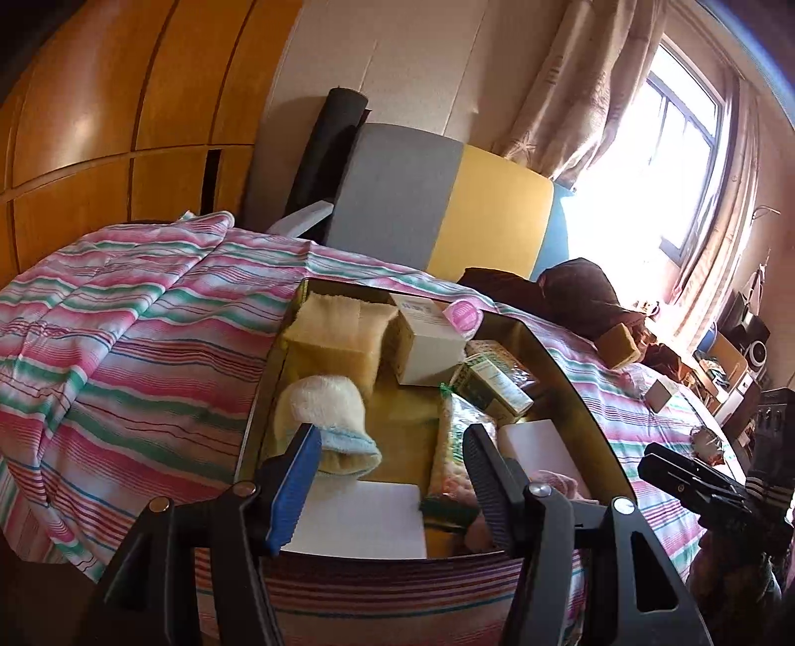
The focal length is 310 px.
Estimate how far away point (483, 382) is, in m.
0.255
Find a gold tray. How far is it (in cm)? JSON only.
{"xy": [550, 382], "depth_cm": 29.3}
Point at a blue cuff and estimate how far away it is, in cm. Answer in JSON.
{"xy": [345, 439], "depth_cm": 16.3}
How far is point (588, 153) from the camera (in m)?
0.874
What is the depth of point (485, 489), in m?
0.088
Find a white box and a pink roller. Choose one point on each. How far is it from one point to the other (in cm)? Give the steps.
White box: at (428, 343), depth ~ 25.3 cm
Pink roller: at (462, 316), depth ~ 29.4 cm
Difference across the image ~ 4.8 cm
Depth difference = 29.4 - 25.3 = 4.1 cm
Distance = sqrt(difference across the image**2 + depth difference**2) = sqrt(4.8**2 + 4.1**2) = 6.3 cm
